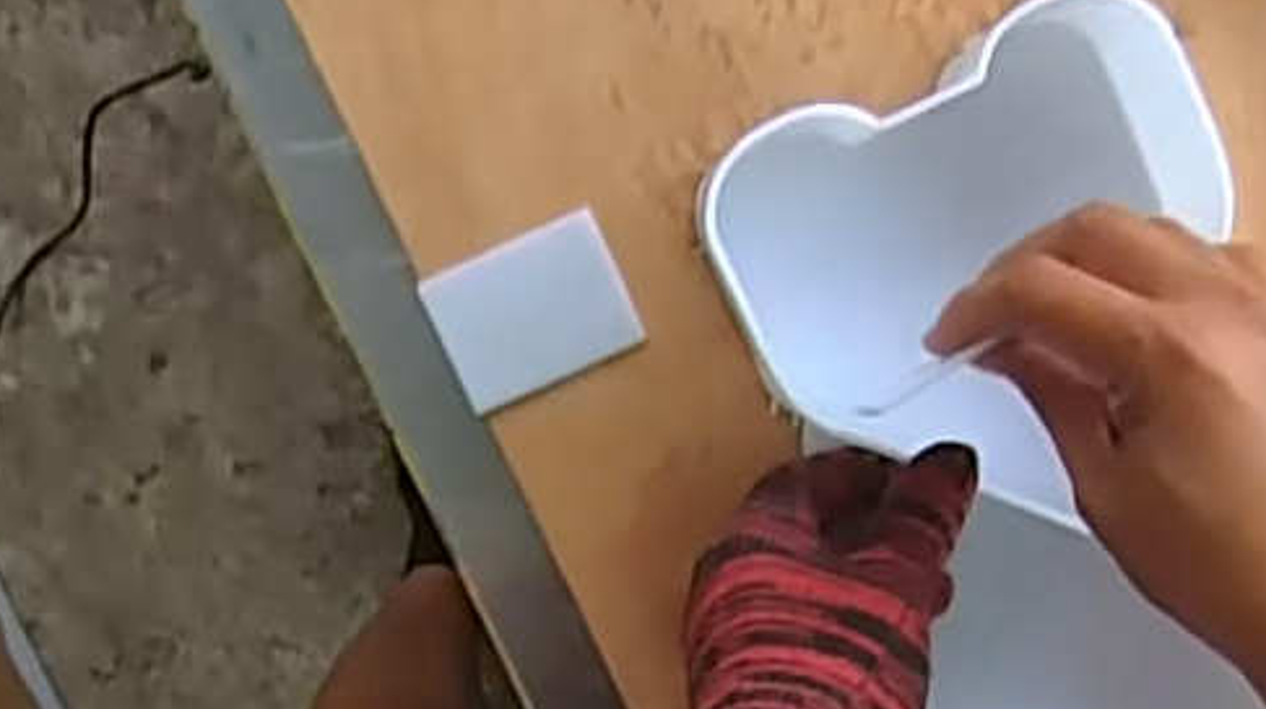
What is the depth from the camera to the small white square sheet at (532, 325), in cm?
51.4
